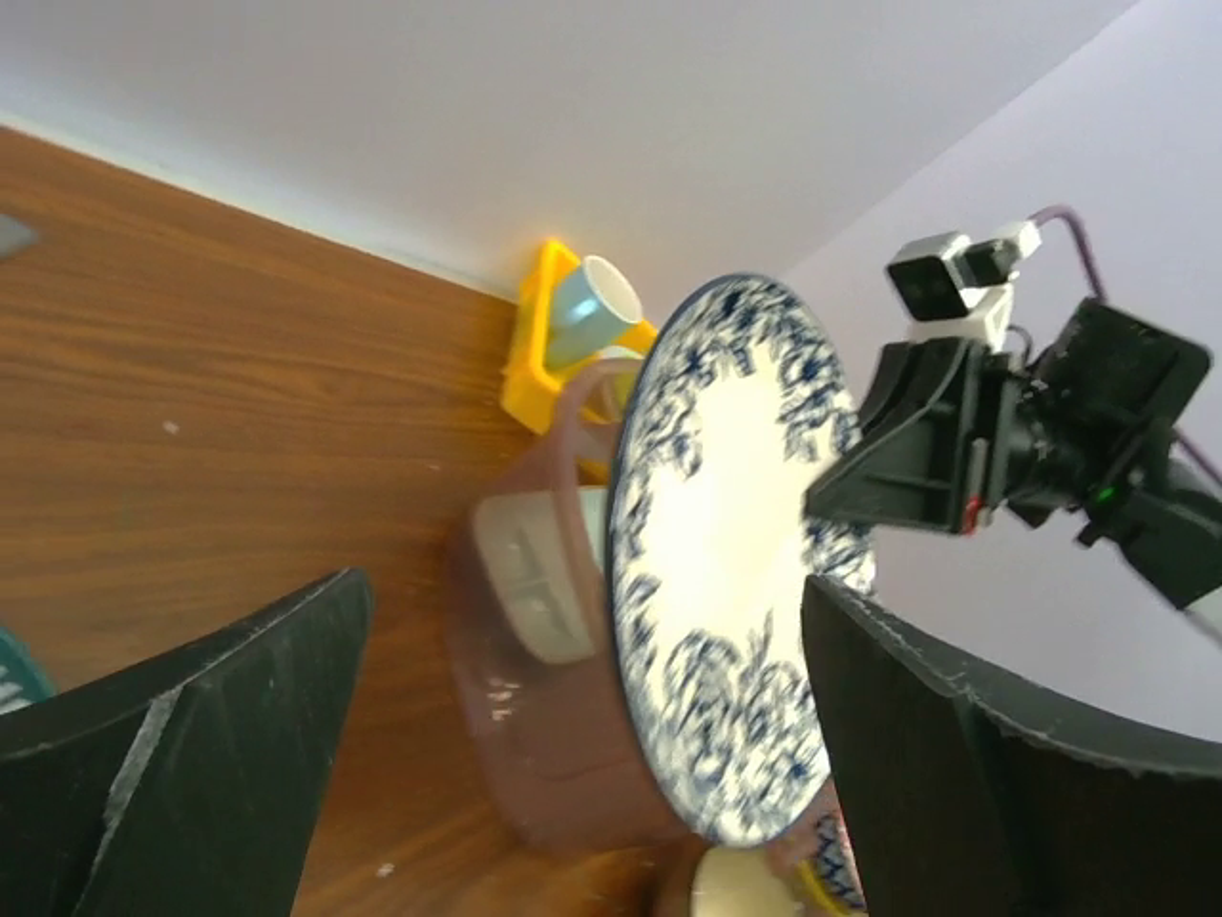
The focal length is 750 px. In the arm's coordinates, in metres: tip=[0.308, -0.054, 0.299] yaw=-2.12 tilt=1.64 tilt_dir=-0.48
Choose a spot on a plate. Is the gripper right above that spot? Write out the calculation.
Plate: pixel (739, 415)
Going straight down, the gripper lands: below the image
Offset right in the image ≈ 0.095 m
Offset up in the image ≈ 0.147 m
Image right, in the arm's axes = (cos(yaw), sin(yaw)) = (cos(-2.12), sin(-2.12)) = (-0.522, -0.853)
Image up, in the arm's axes = (-sin(yaw), cos(yaw)) = (0.853, -0.522)
Move = offset right * image right + offset up * image up = 0.095 * (-0.522, -0.853) + 0.147 * (0.853, -0.522) = (0.076, -0.158) m
Target = tip + move = (0.308, -0.054) + (0.076, -0.158) = (0.384, -0.212) m
Length of the move = sqrt(0.076^2 + (-0.158)^2) = 0.175 m
Lined up (within 0.02 m)? 0.175 >= 0.02, so no
